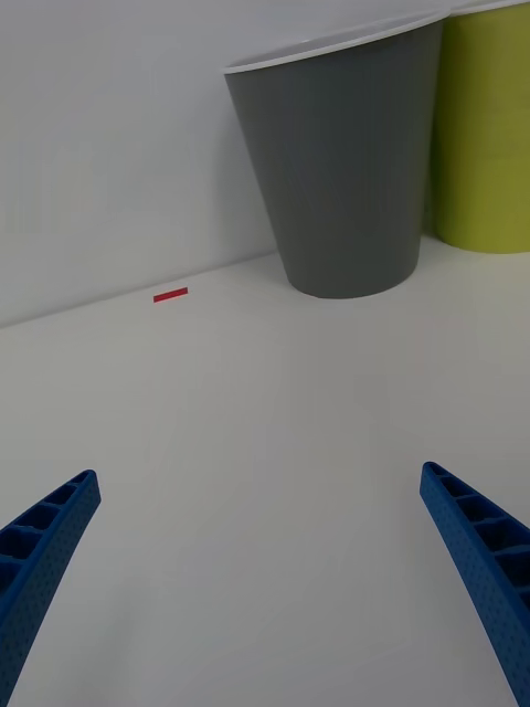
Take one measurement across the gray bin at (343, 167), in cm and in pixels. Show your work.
Physical size: about 27.9 cm
Opposite edges: (333, 36), (399, 283)
Apparent size = sqrt((399 - 333)^2 + (283 - 36)^2) = 256 px
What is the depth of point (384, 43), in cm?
31.7
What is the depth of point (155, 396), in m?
0.397
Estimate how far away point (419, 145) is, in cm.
39.1
